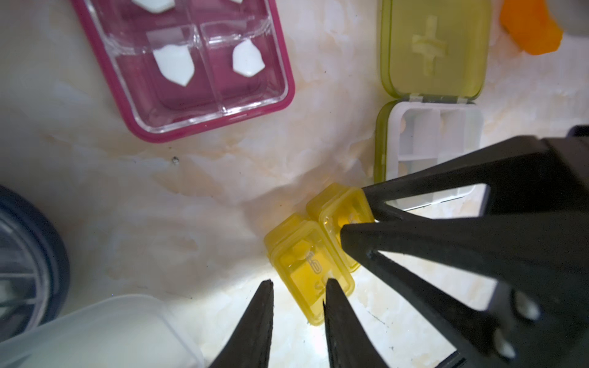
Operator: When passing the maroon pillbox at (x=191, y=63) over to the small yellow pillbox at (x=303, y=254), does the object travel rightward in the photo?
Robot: yes
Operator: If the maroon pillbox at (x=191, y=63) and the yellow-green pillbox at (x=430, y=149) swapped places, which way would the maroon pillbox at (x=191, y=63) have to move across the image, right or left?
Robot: right
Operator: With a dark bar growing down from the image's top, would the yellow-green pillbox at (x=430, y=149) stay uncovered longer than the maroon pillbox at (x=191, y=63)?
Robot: yes
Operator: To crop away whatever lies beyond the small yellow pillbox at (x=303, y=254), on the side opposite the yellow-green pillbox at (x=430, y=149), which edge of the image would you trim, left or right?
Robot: left
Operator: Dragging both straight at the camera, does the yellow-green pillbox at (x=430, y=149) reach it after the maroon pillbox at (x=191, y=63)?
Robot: yes
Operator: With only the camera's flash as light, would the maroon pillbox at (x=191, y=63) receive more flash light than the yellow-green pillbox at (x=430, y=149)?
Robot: yes
